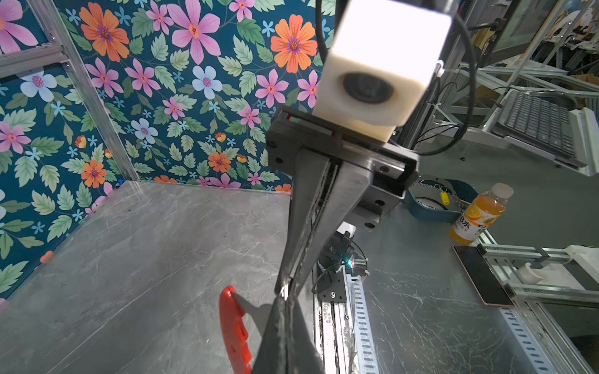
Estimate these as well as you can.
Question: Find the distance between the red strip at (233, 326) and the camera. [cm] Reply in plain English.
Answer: The camera is separated from the red strip at (233, 326) by 14.1 cm.

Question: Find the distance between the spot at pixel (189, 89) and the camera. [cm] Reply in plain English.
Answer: The camera is separated from the spot at pixel (189, 89) by 63.3 cm.

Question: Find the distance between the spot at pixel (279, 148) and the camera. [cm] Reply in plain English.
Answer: The camera is separated from the spot at pixel (279, 148) by 14.3 cm.

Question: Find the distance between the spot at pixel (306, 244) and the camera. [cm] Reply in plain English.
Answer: The camera is separated from the spot at pixel (306, 244) by 12.1 cm.

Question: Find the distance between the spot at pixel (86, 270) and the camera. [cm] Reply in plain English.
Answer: The camera is separated from the spot at pixel (86, 270) by 54.2 cm.

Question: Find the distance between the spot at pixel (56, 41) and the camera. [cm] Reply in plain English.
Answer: The camera is separated from the spot at pixel (56, 41) by 55.0 cm.

